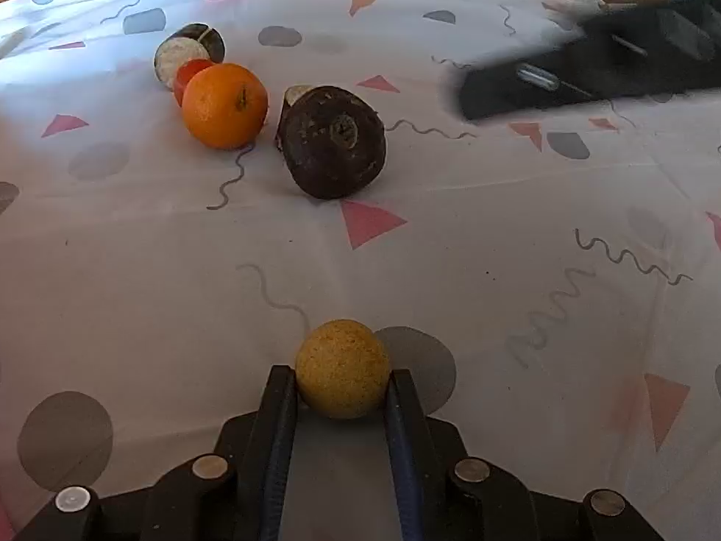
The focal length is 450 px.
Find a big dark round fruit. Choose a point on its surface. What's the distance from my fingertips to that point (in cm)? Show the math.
Where the fingertips would meet: pixel (336, 382), depth ≈ 13.1 cm
Big dark round fruit: pixel (335, 140), depth ≈ 16.8 cm
Forward = object depth - fingertip depth = 16.8 - 13.1 = 3.7 cm
Right of the fingertips ≈ -0.1 cm
Down from the fingertips ≈ -8.2 cm
Total distance = √(forward² + right² + down²) = √(3.7² + (-0.1)² + (-8.2)²) = 9.0 cm
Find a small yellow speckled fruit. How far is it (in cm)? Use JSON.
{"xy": [343, 367], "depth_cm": 10.7}
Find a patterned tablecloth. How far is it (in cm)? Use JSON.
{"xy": [165, 281], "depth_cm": 14.3}
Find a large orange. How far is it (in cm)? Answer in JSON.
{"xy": [224, 105], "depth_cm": 17.7}
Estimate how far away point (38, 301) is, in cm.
13.0
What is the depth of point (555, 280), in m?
0.16
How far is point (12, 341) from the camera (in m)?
0.12
